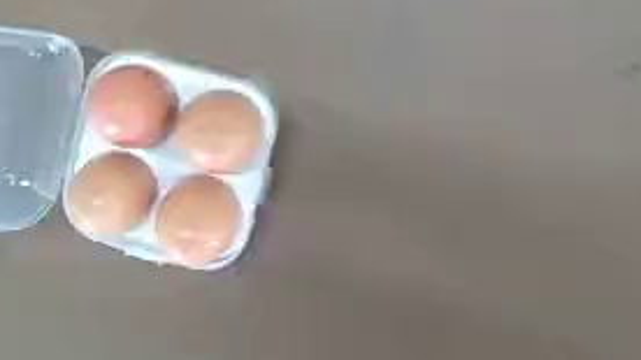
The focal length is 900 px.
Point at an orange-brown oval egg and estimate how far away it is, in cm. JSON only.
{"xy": [219, 128], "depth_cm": 45.3}
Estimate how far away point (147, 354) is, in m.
0.515
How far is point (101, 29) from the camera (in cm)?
49.5
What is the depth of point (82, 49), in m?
0.497
